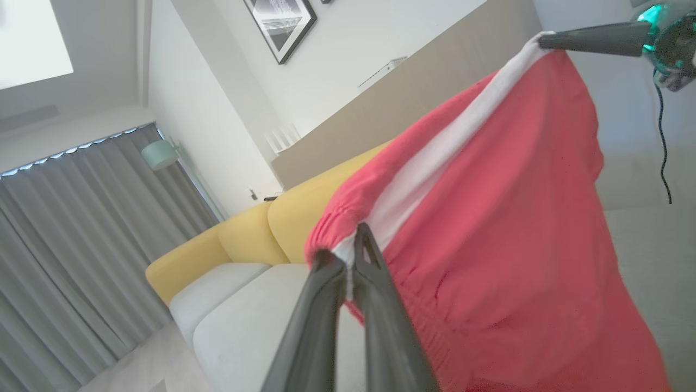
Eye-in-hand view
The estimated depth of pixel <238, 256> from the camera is 2.20 m.
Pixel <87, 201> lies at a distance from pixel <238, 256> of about 1.88 m.
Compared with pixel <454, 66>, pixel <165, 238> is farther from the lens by 2.21 m.
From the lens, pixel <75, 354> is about 2.35 m away.
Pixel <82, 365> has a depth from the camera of 2.37 m.
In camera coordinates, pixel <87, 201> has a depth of 2.63 m.
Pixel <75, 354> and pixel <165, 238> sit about 1.31 m from each other.
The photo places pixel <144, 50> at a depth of 2.16 m.
